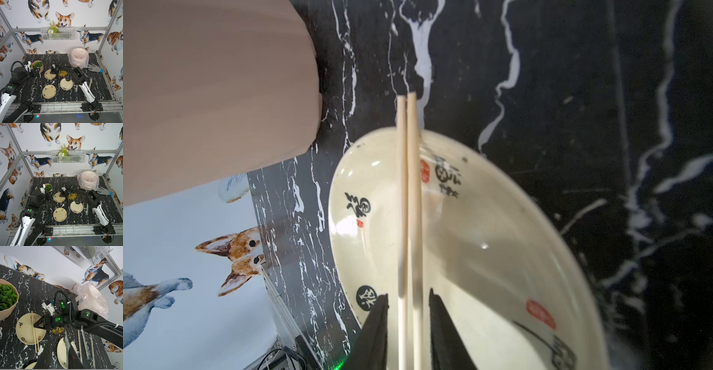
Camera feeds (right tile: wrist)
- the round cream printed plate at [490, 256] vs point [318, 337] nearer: The round cream printed plate at [490, 256]
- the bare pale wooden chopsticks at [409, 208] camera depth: 99 mm
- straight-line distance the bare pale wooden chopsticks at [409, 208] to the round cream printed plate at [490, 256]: 40 mm
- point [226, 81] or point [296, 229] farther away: Point [296, 229]
